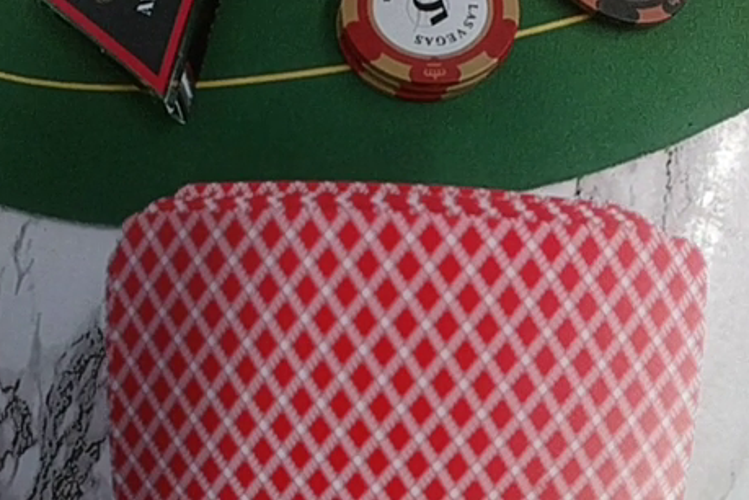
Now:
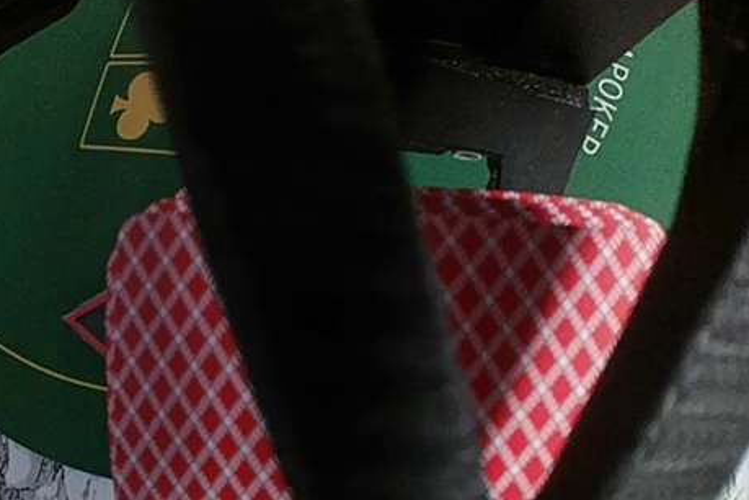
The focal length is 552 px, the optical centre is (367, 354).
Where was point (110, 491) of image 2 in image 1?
[51, 240]
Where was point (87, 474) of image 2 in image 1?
[24, 216]
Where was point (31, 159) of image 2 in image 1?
out of view
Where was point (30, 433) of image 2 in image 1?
out of view
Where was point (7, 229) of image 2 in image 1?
out of view
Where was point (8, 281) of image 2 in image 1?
out of view
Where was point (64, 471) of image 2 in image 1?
out of view
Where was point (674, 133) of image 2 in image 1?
out of view
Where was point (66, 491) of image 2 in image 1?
out of view
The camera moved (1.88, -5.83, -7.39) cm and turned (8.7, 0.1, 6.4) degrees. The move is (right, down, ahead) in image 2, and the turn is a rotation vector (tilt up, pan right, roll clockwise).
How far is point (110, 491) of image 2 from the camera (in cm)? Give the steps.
Same point in image 1: (51, 240)
Lens distortion: too large to triangulate
Depth by eye ≈ 20.8 cm
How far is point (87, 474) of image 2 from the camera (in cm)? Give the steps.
Same point in image 1: (24, 216)
Lens distortion: too large to triangulate
Depth by eye ≈ 20.9 cm
